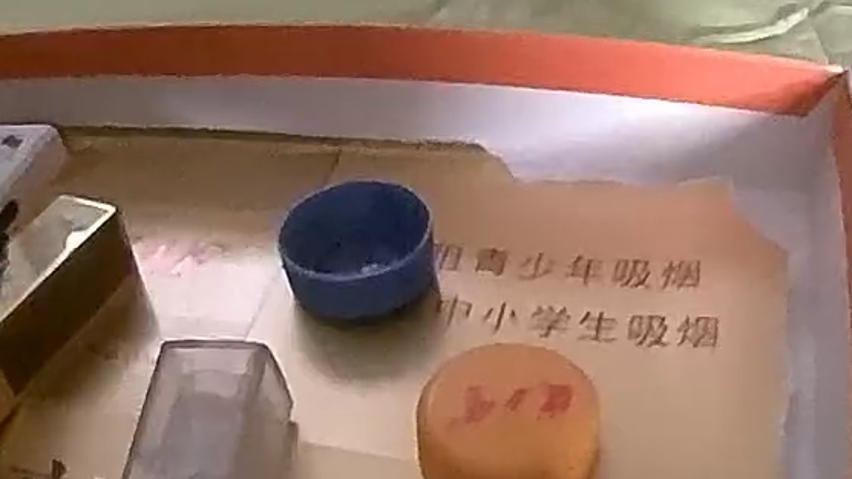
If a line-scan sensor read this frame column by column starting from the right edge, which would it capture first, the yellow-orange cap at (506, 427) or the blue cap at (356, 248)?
The yellow-orange cap.
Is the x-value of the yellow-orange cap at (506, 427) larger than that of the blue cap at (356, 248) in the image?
Yes.
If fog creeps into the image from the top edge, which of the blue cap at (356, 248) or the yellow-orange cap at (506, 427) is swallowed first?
The blue cap.
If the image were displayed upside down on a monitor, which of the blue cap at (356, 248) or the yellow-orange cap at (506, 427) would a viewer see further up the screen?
The yellow-orange cap.
